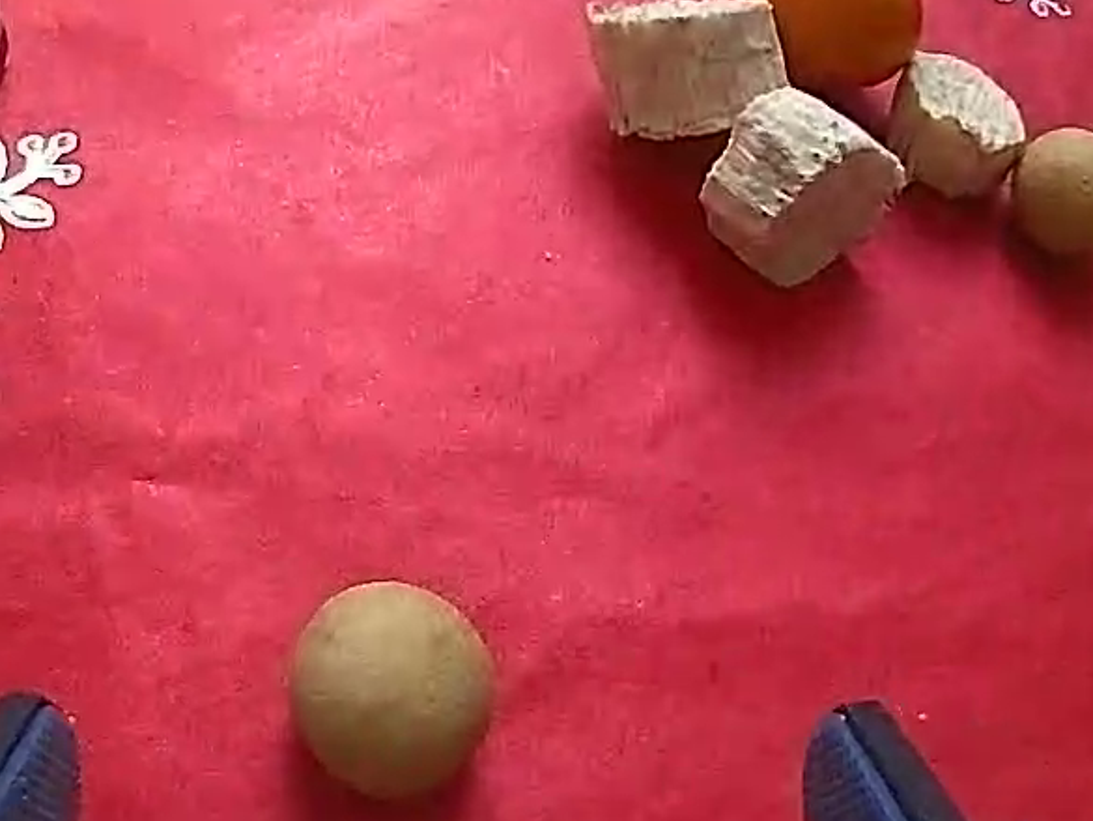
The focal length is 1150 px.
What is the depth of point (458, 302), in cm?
17.2
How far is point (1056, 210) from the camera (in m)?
0.178
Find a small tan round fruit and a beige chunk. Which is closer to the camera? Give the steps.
Small tan round fruit: at (395, 676), depth ≈ 12.5 cm
Beige chunk: at (800, 186), depth ≈ 15.9 cm
Depths: 12.5 < 15.9
Answer: small tan round fruit
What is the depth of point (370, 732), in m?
0.124
